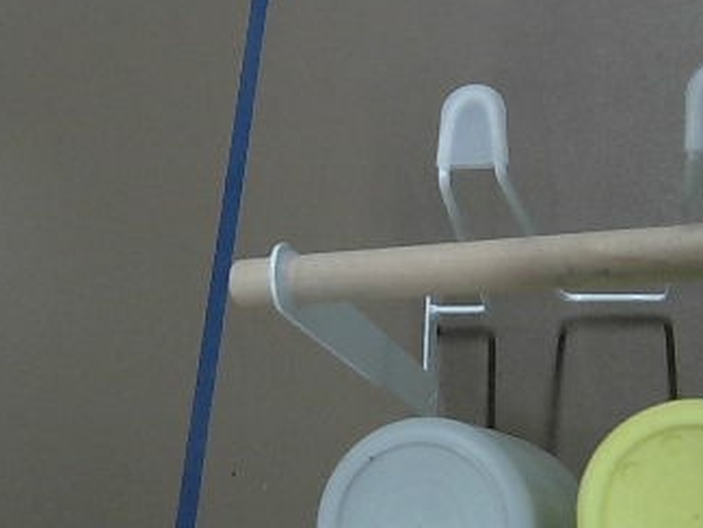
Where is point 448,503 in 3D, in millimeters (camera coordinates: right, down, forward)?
(24, 59, 246)

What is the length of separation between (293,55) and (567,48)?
13.9cm

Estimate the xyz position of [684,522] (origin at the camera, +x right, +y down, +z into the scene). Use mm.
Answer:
(76, 59, 226)

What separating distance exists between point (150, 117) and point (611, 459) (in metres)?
0.357

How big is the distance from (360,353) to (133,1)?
0.317 meters

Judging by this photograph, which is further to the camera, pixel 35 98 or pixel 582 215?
pixel 35 98

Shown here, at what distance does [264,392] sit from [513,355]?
4.55 inches

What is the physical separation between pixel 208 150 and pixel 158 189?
0.106 feet

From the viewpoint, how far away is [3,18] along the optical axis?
0.590 meters

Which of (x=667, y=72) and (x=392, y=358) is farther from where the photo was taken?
(x=667, y=72)

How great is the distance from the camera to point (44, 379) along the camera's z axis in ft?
1.626

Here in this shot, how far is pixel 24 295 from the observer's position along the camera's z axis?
0.517 m

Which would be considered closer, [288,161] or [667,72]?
[667,72]

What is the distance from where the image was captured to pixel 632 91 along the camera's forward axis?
0.442 m

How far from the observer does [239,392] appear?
18.00 inches

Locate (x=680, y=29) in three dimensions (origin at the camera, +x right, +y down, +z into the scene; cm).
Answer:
(14.6, -10.5, 44.4)

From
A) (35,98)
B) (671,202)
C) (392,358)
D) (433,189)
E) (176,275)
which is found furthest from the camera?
(35,98)

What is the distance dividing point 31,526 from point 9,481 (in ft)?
0.086

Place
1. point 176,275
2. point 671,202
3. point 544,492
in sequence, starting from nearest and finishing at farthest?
point 544,492, point 671,202, point 176,275

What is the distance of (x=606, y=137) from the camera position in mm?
438

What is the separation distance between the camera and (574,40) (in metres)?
0.460

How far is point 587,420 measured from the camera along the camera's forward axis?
0.394 metres

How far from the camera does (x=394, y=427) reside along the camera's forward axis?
259 mm
